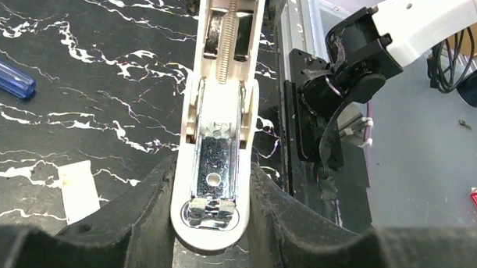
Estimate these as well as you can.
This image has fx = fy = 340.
how far to the stapler at [223, 92] from the fingertips
Report lengths in cm. A rough figure will do. Leave out the unit.
4
